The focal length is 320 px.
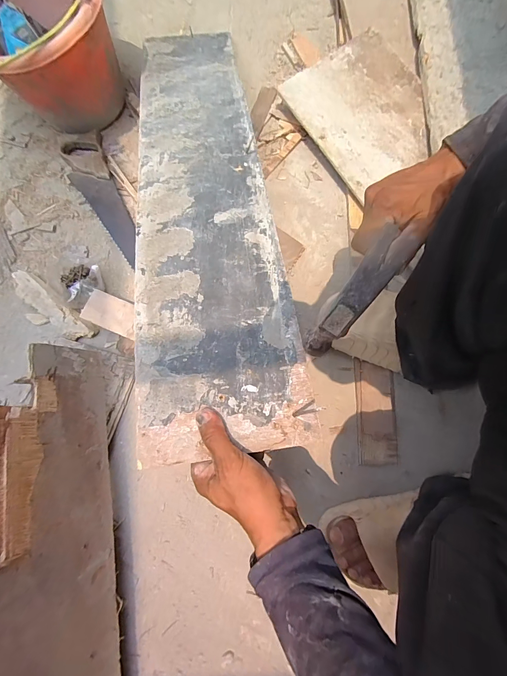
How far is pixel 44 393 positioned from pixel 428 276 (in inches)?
19.07

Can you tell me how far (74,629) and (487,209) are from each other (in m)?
0.614

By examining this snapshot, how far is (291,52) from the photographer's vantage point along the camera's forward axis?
75.6cm

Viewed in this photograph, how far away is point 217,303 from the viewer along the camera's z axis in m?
0.411

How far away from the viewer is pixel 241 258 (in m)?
0.439

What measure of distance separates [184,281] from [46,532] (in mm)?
349

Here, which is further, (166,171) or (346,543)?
(166,171)

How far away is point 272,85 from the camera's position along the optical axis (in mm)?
744

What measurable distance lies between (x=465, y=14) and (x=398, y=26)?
129 mm

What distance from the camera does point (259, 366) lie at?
1.223ft

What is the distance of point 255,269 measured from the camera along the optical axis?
430 mm

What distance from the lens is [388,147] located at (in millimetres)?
622

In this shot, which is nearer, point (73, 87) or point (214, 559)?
point (214, 559)

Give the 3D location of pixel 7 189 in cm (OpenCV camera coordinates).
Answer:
(-51.2, -30.9, 68.4)

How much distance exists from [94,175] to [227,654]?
870 mm

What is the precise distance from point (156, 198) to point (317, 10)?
0.733 m

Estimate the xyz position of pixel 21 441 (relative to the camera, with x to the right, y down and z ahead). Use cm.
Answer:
(-27.7, 12.4, 38.4)

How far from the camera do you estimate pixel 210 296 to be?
41.5cm

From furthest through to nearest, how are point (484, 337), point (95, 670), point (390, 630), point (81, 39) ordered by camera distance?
point (81, 39), point (390, 630), point (95, 670), point (484, 337)

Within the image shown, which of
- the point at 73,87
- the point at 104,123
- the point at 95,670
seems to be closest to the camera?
the point at 95,670

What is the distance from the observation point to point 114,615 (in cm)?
43.7

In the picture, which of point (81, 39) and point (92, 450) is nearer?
point (92, 450)

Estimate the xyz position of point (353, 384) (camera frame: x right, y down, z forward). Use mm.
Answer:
(178, 83, 564)
